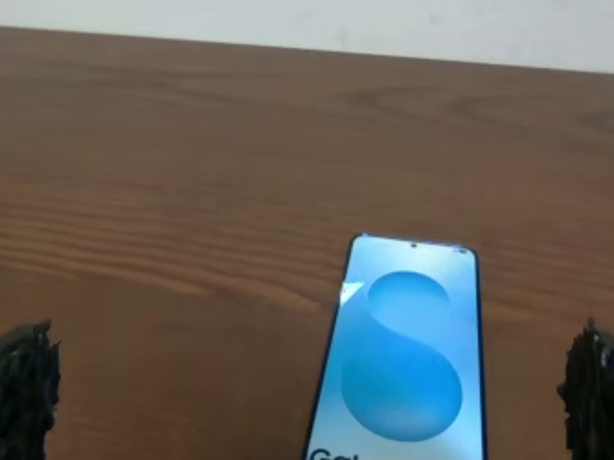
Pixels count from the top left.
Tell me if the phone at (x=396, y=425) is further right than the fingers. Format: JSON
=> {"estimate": true}
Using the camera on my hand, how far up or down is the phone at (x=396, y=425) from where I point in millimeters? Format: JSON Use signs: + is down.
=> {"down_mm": 148}
